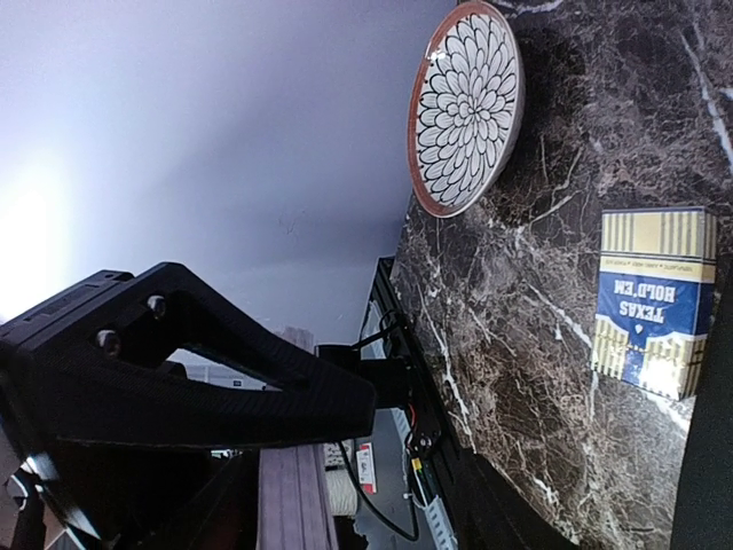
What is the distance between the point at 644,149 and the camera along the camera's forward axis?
0.567ft

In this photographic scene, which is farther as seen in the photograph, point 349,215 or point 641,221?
point 349,215

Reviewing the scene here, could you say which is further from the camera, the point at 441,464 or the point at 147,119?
the point at 147,119

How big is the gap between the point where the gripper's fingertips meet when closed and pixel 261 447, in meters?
0.03

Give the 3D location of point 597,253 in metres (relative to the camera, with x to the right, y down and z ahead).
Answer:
(0.151, -0.014, 0.213)

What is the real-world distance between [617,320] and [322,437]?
0.18 metres

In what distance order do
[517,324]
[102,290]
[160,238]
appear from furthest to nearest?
[160,238]
[517,324]
[102,290]

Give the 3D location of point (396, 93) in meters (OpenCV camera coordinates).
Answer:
(0.053, -0.238, 0.474)

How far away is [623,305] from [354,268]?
0.47 metres

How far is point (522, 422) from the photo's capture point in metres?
0.27

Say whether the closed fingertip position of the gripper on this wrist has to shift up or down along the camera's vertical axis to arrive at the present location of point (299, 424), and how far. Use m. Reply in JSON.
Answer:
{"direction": "up", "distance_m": 0.021}

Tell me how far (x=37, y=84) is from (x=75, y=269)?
0.29 metres

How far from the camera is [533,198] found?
0.902 feet

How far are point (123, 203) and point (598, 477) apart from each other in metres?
0.60

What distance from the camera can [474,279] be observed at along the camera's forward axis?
0.36 m

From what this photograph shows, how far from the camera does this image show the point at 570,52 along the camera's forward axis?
0.22 metres

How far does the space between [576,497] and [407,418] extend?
0.900 feet

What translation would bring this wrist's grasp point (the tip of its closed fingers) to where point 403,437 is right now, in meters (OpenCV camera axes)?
(0.063, 0.162, 0.395)

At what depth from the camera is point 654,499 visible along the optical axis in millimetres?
148

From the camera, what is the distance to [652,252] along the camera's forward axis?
0.507 ft

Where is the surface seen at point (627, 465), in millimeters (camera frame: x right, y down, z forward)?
(157, 110, 172)

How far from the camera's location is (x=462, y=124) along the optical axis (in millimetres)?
359

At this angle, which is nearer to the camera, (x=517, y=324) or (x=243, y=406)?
(x=243, y=406)

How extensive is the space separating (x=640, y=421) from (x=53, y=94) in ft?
2.17

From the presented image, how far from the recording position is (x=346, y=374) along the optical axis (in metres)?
0.09

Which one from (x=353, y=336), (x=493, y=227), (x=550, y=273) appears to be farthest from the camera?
(x=353, y=336)

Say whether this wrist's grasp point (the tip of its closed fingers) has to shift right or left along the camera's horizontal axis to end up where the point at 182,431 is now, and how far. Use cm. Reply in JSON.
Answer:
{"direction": "left", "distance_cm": 3.6}
